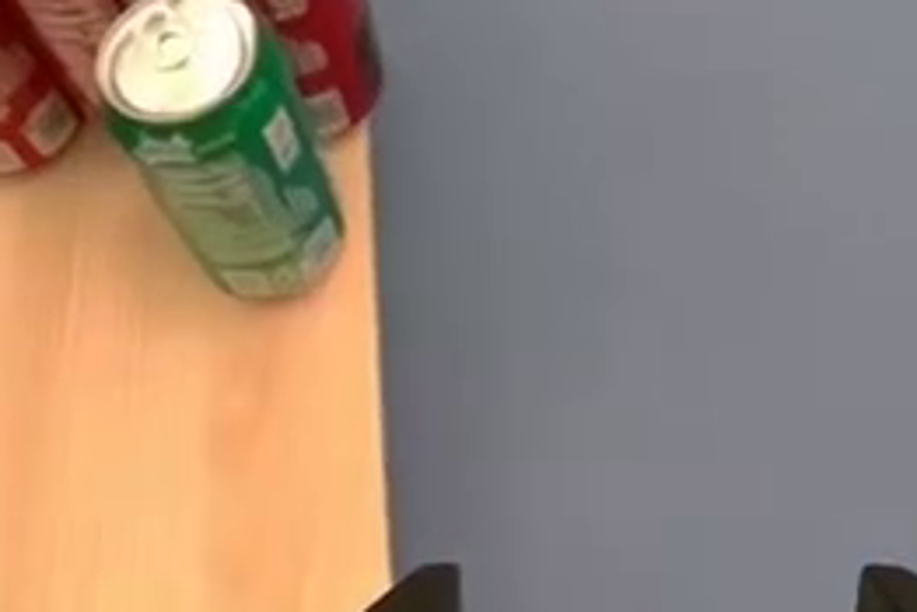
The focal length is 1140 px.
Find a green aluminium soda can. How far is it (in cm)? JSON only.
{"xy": [194, 75], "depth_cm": 37.0}
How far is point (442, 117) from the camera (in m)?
0.56
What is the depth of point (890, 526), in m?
0.49
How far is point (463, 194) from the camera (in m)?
0.55
